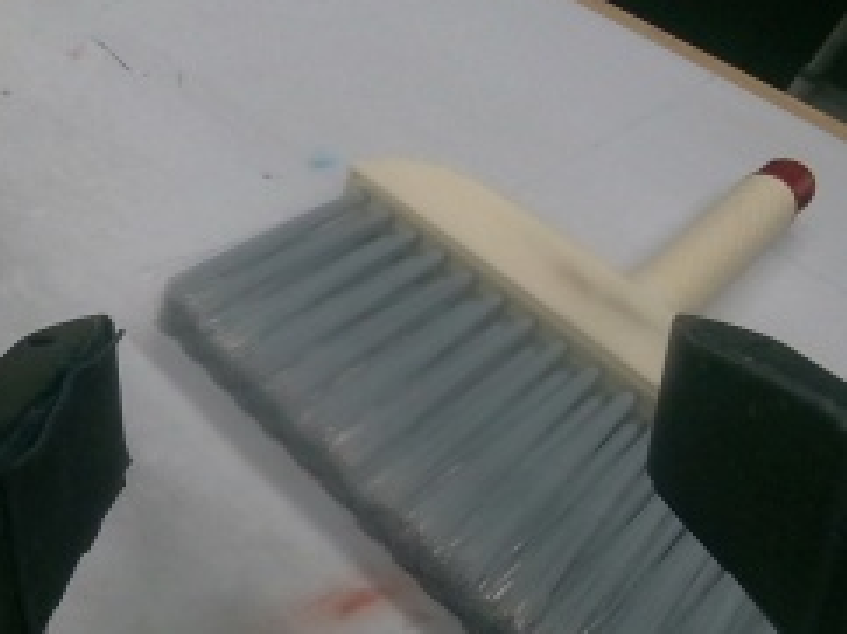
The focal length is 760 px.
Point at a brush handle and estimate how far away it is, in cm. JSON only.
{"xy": [712, 250], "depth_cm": 23.3}
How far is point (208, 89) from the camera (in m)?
0.27
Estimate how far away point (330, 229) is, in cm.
19.5
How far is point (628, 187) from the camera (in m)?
0.29
